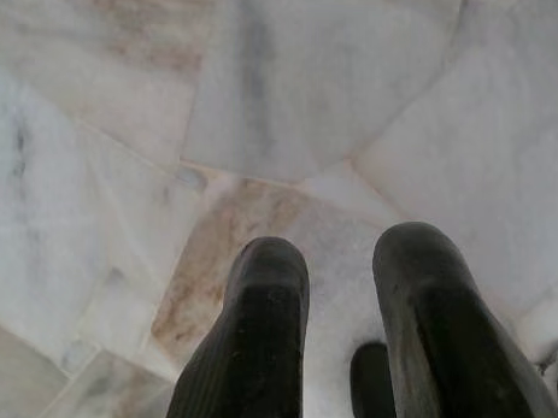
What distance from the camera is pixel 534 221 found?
24.54 inches

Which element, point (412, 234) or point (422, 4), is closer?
point (412, 234)

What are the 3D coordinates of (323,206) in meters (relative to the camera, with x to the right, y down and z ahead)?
(0.062, -0.002, 0.663)

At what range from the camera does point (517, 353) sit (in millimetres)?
68

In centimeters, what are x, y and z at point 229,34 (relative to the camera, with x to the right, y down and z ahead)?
(-6.8, -24.6, 70.7)

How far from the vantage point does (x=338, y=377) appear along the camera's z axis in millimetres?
635

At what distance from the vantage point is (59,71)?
737 millimetres

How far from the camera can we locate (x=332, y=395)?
634 millimetres

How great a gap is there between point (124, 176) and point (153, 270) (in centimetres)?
13.9

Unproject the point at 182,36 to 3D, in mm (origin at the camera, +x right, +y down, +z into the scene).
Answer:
(-136, -244, 717)

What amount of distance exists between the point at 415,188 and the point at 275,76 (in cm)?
24.8

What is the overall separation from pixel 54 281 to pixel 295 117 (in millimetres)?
410

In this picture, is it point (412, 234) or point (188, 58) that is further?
point (188, 58)

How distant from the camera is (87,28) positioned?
0.740 meters

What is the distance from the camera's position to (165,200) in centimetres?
69.2

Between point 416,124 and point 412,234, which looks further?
point 416,124

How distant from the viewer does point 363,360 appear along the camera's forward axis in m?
0.616

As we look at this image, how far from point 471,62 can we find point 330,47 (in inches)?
7.62

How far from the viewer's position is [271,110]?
2.250ft

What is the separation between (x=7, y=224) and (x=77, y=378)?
9.57 inches

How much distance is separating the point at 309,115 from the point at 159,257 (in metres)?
0.285
